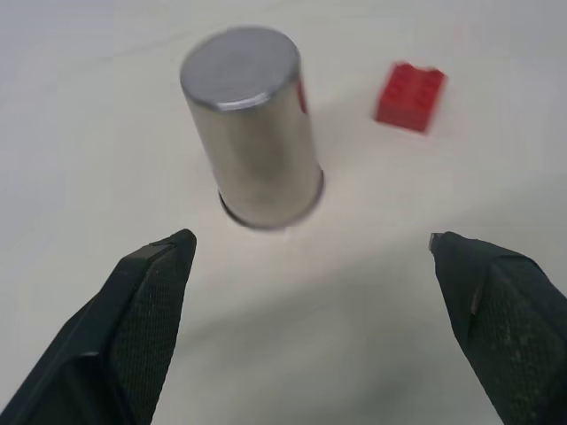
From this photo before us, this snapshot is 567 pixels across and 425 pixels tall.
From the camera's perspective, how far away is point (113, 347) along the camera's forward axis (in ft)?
0.188

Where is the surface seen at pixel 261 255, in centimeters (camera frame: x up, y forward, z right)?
(-2.0, 16.9, -1.0)

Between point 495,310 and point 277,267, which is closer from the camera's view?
point 495,310

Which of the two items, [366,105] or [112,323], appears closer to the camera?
[112,323]

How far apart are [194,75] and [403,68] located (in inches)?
5.00

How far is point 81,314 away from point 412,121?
186mm

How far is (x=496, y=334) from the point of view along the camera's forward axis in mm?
70

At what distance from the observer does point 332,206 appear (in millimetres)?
179

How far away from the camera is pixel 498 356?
0.227 ft

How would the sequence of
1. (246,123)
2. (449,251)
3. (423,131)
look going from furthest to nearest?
(423,131) > (246,123) > (449,251)

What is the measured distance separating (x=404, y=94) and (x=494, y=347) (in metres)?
0.157

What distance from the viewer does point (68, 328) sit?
0.060m

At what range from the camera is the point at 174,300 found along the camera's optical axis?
0.277 ft

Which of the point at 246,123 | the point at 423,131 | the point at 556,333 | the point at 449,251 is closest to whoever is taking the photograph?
the point at 556,333

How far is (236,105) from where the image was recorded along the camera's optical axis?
0.401ft

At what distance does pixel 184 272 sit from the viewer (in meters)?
0.093

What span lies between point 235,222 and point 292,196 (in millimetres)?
34

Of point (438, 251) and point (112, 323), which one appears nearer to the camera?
point (112, 323)

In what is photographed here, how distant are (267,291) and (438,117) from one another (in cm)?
13.9

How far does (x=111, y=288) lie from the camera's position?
66mm

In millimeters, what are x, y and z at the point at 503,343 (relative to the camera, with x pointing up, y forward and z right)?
(-26, 68, 43)

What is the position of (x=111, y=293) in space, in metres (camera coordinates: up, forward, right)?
(-0.015, 0.065, -0.032)

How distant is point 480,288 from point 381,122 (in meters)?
0.147
